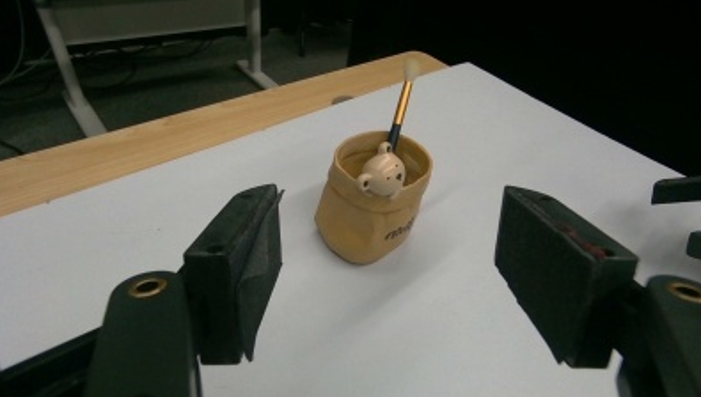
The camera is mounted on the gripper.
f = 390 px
Out of the spot at pixel (18,140) and the spot at pixel (160,201), which is closer in? Reply in plain English.
Answer:
For the spot at pixel (18,140) versus the spot at pixel (160,201), closer to the camera is the spot at pixel (160,201).
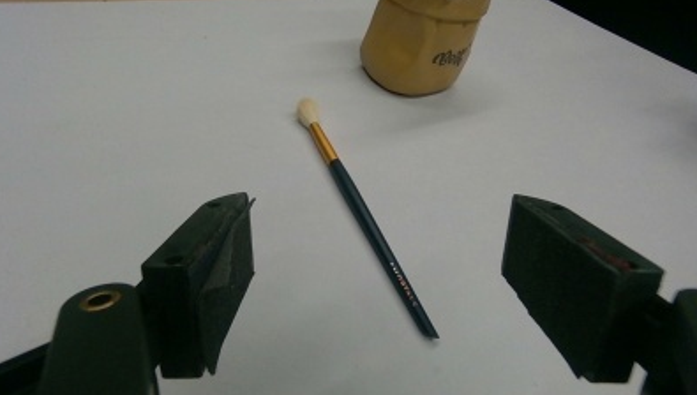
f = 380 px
Out of the spot at pixel (360,383) and the spot at pixel (122,103), which is closer in? Reply in plain English.
Answer:
For the spot at pixel (360,383) versus the spot at pixel (122,103), closer to the camera is the spot at pixel (360,383).
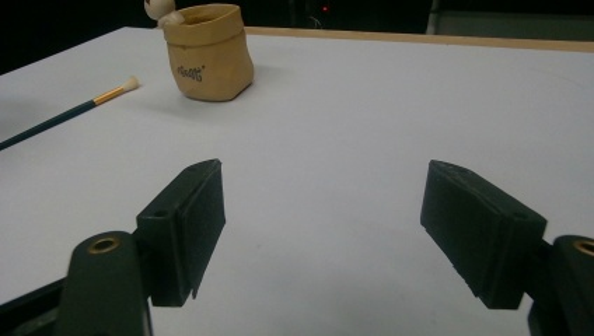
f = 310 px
Out of the spot at pixel (257,97) and the spot at pixel (80,238), which is closer in? Reply in plain English.
Answer:
For the spot at pixel (257,97) versus the spot at pixel (80,238), closer to the camera is the spot at pixel (80,238).
